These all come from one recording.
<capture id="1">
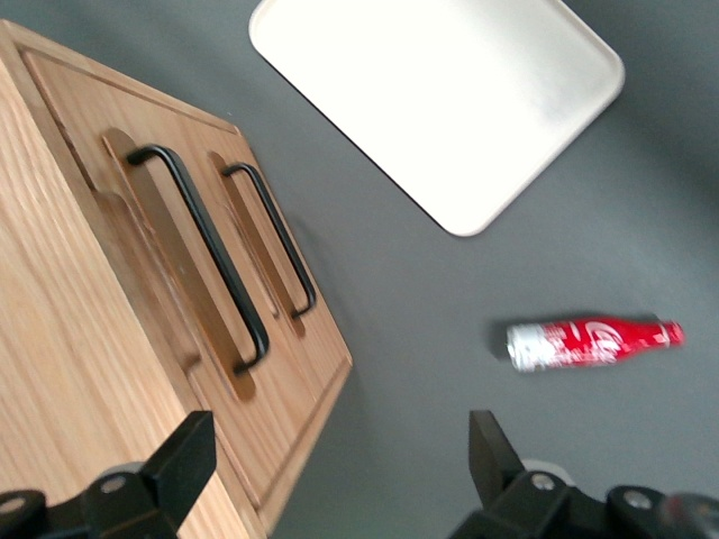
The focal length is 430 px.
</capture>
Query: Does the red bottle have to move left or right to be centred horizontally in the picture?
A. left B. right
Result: A.
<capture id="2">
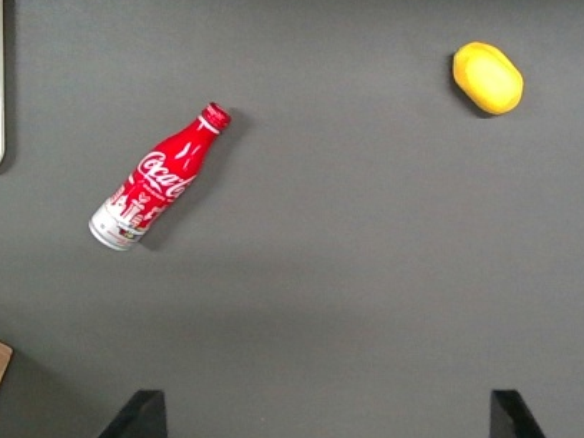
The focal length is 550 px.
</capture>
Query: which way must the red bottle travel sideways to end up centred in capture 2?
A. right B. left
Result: A.
